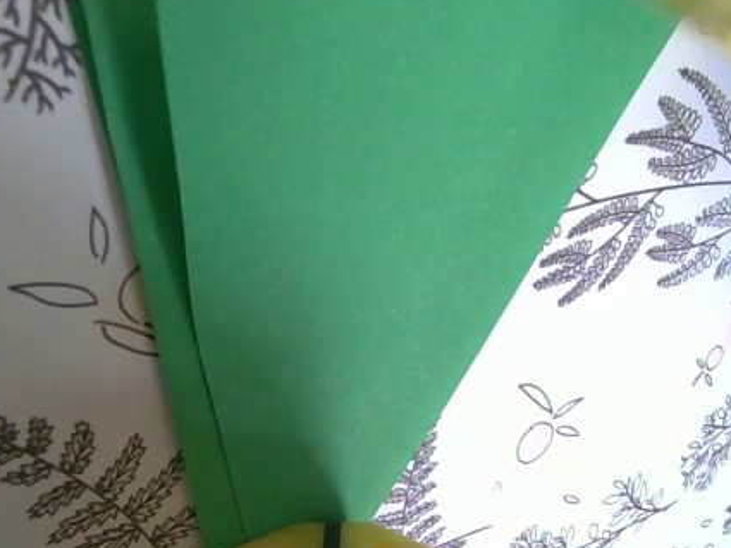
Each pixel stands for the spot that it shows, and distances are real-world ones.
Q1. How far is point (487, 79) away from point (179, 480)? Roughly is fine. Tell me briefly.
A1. My estimate is 6 cm.

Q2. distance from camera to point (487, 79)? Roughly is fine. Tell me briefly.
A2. I'd estimate 8 cm.

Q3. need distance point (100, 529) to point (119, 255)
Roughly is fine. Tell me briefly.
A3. Around 3 cm, point to point.

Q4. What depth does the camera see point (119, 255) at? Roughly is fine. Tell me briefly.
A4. Looks like 6 cm.

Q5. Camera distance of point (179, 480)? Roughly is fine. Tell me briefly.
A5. Depth: 8 cm.

